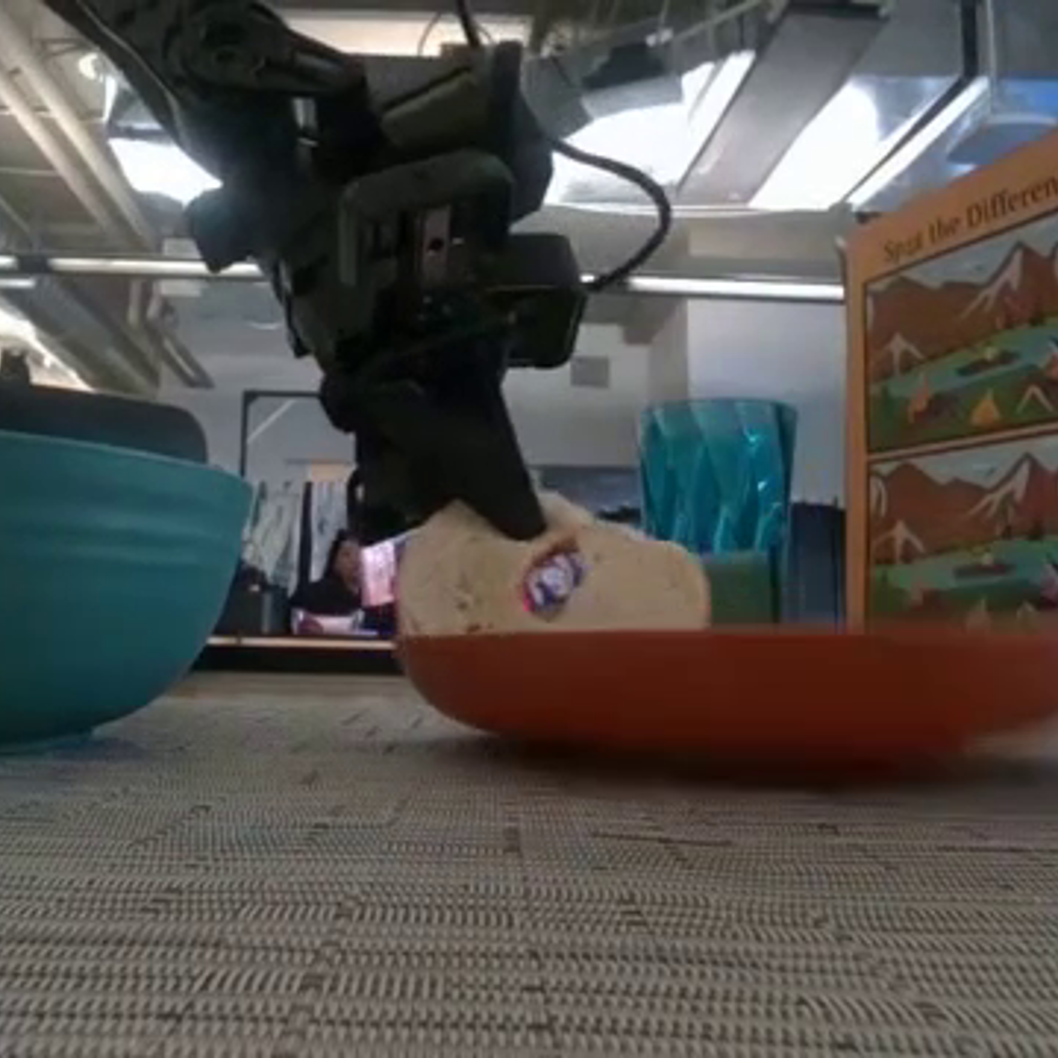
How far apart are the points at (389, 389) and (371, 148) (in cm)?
14.6
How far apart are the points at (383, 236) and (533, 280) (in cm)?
7.9
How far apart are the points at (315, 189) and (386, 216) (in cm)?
11.8
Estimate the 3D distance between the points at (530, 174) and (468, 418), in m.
0.146
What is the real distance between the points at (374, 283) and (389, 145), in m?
0.078
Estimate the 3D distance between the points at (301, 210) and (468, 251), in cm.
7.0
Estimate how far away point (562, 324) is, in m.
0.396
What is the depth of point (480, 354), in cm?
34.1
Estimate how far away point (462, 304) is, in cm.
33.8
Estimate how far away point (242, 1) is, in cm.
39.6
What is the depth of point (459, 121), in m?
0.401
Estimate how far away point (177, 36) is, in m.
0.391
